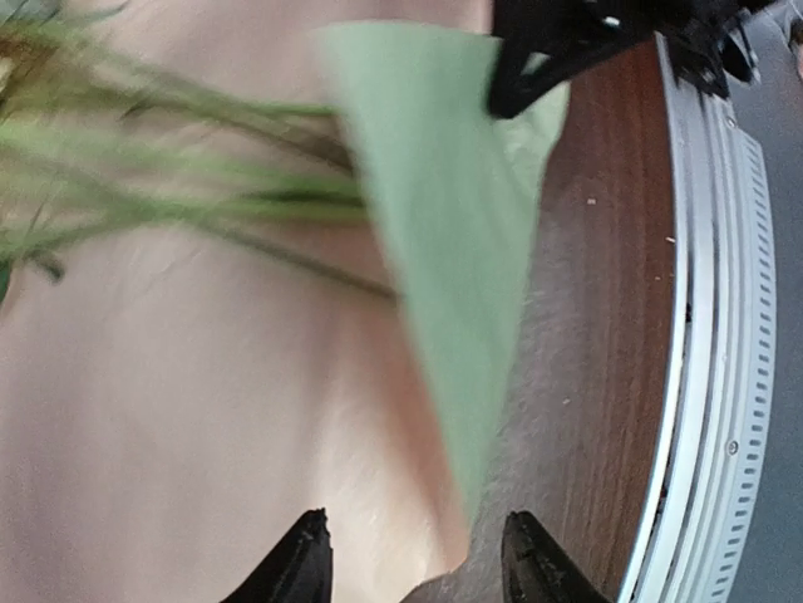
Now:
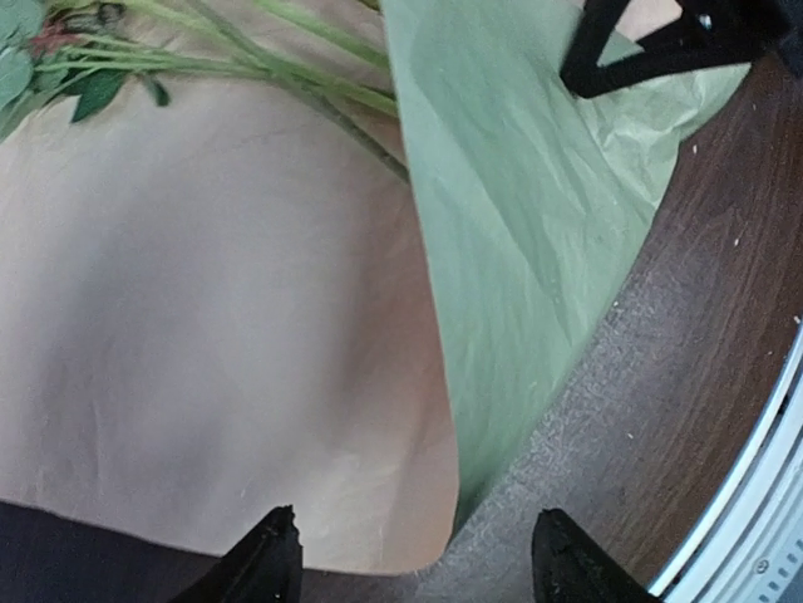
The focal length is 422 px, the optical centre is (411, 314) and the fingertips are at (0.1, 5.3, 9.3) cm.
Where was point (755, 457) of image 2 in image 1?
[683, 365]
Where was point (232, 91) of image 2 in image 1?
[117, 243]
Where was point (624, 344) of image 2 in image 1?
[529, 331]
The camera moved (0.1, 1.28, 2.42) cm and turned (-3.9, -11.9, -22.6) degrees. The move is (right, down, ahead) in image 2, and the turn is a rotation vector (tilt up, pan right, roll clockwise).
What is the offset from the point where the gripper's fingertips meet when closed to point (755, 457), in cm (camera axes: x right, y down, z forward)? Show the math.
In image 1: (683, 365)
Lens distortion: too large to triangulate
Depth by eye ~ 17.5 cm
Right of the camera ~ 19.5 cm
Down from the camera ~ 8.1 cm
From the fingertips = (right, down, depth) - fingertips = (19.5, 8.1, 17.5) - (0.1, 5.3, 9.3) = (19.4, 2.8, 8.2) cm
Is that point where the fingertips would close? no
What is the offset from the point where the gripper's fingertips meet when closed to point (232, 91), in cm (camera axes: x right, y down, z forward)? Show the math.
In image 1: (117, 243)
Lens distortion: too large to triangulate
Depth by eye ~ 17.4 cm
Right of the camera ~ -8.8 cm
Down from the camera ~ -10.9 cm
From the fingertips = (right, down, depth) - fingertips = (-8.8, -10.9, 17.4) - (0.1, 5.3, 9.3) = (-8.9, -16.2, 8.1) cm
Is that point where the fingertips would close? no
